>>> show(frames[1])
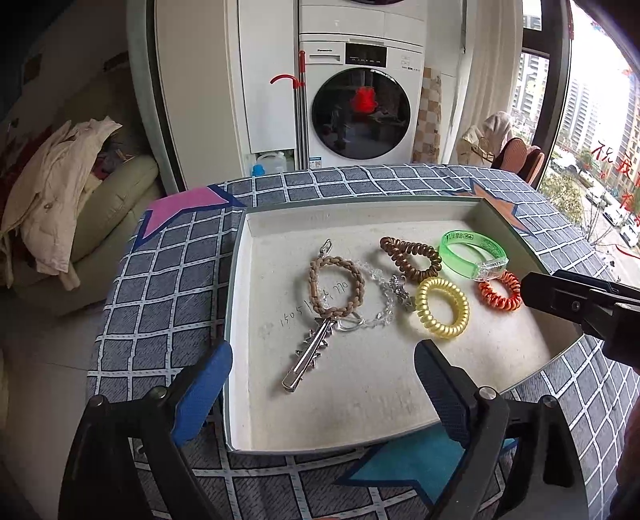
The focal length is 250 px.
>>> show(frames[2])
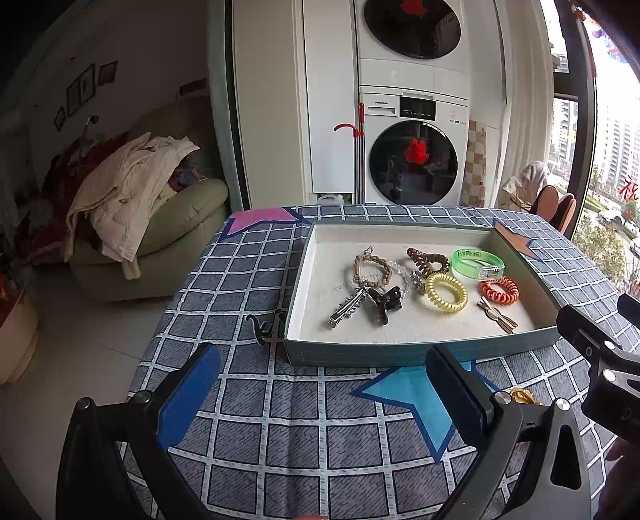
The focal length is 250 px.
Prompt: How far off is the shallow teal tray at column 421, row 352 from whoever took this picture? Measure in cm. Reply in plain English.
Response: The camera is 17.4 cm from the shallow teal tray at column 421, row 352.

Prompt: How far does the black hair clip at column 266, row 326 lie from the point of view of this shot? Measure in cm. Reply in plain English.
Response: Maybe 23.6 cm.

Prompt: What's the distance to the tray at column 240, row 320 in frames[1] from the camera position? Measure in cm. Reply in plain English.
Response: Roughly 16.7 cm from the viewpoint.

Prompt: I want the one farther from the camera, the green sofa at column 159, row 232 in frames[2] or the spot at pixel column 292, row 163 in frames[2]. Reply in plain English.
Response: The spot at pixel column 292, row 163 in frames[2] is the more distant one.

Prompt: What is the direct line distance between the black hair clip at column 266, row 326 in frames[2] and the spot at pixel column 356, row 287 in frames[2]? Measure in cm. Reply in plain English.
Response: I get 10.7 cm.

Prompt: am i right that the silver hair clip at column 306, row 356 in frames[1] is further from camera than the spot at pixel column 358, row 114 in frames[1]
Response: nope

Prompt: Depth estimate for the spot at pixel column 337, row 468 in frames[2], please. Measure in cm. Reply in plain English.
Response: About 12.8 cm.

